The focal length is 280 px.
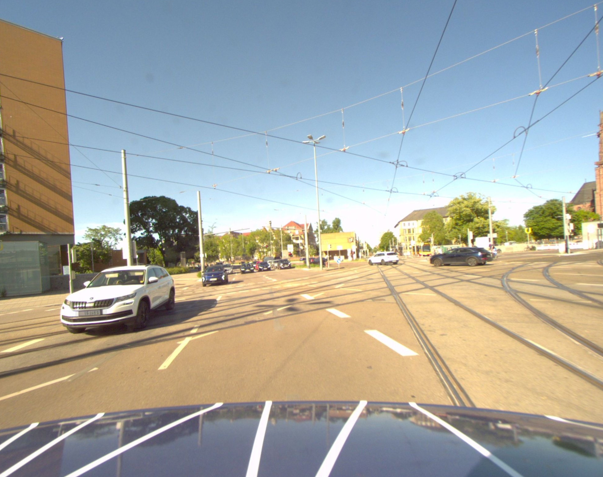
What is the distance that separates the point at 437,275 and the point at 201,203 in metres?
26.7

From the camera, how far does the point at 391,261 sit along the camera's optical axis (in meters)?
34.5

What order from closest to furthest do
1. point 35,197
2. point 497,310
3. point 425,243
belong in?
point 497,310, point 35,197, point 425,243

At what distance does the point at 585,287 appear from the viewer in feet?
38.2

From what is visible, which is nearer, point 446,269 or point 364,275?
point 364,275

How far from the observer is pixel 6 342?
20.1ft

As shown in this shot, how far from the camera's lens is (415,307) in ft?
29.8

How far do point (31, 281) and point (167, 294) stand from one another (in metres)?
19.2

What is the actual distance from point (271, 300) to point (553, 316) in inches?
324

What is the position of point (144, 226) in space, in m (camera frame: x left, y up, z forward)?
(44.37, 3.28, 74.58)

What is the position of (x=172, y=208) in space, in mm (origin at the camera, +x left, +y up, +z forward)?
(32689, 7473, 67561)

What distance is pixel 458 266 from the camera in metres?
26.8

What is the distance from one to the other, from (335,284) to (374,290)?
141 inches

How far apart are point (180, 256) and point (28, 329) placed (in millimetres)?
63795

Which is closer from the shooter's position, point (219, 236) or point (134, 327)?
point (134, 327)

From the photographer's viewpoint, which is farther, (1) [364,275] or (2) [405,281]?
(1) [364,275]

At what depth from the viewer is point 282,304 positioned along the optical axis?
412 inches

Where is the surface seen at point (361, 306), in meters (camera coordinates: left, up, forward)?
(-1.95, -2.33, 9.64)

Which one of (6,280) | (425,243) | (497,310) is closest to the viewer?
(497,310)

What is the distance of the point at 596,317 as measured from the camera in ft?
23.4

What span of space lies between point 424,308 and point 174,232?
2668 inches

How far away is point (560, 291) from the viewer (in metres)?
11.1

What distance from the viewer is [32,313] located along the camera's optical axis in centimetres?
1126
